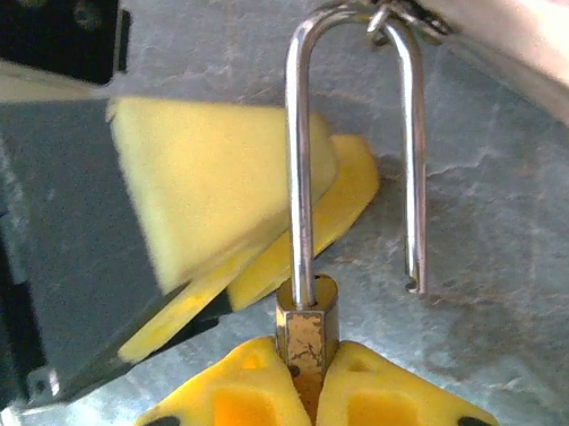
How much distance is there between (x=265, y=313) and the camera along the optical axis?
16.4cm

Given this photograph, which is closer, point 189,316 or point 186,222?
point 186,222

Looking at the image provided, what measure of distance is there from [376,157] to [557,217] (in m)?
0.055

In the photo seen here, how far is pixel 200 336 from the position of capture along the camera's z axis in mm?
187

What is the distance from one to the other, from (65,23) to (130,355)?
0.100 m

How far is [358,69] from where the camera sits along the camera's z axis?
14.4 centimetres

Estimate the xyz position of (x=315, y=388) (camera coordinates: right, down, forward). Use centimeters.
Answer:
(0.5, 3.0, 7.6)

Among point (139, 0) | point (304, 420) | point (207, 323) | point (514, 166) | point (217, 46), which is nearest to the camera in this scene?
point (304, 420)

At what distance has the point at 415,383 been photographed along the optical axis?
0.238ft

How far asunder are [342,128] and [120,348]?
0.315 feet

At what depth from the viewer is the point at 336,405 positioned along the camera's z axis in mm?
68

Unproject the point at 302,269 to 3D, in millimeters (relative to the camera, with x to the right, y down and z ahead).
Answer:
(3, 10, 81)

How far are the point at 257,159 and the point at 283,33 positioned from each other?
0.349ft

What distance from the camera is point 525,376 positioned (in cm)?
10.5

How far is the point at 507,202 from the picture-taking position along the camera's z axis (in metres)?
0.111

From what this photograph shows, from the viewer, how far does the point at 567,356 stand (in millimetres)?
99

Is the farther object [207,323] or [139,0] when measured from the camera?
[139,0]

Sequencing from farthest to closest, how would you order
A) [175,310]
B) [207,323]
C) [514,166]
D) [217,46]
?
[217,46] → [207,323] → [514,166] → [175,310]

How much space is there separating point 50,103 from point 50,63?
0.191ft

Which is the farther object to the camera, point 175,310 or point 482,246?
point 482,246

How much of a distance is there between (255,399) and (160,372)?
0.146 m

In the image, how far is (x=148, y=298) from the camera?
0.076 metres

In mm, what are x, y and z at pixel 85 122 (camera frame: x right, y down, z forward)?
(-36, -16, 81)
